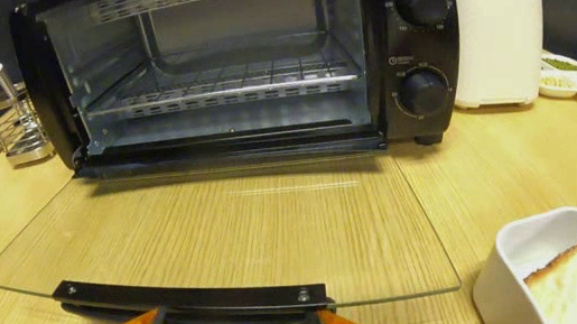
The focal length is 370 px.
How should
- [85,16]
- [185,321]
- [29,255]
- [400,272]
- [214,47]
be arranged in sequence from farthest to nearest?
[214,47]
[85,16]
[29,255]
[400,272]
[185,321]

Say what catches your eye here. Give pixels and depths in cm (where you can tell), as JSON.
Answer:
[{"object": "white dish", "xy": [523, 296], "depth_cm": 11.6}, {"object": "white appliance", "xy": [499, 37], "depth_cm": 28.0}, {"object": "small dish", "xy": [574, 75]}, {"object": "clear holder", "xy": [18, 121]}, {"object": "black toaster oven", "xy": [418, 40], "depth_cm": 22.2}]

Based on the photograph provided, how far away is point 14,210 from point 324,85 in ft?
1.008

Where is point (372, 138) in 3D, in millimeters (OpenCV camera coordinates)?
(60, -19, 255)

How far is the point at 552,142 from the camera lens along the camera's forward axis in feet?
0.882

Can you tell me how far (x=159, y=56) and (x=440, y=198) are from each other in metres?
0.376

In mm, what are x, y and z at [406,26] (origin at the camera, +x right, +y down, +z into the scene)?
(79, -100, 215)

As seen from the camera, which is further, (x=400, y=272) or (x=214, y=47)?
(x=214, y=47)

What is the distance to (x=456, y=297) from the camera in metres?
0.167

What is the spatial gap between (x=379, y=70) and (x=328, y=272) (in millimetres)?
152

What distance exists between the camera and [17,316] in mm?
164

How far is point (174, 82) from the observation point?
0.380 meters

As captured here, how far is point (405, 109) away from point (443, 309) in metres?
0.155

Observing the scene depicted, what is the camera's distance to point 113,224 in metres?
0.239

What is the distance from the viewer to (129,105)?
0.986ft

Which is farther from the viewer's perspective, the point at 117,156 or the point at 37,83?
the point at 117,156

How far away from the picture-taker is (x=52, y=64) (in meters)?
0.224

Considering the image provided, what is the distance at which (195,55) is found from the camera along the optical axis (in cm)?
44.6
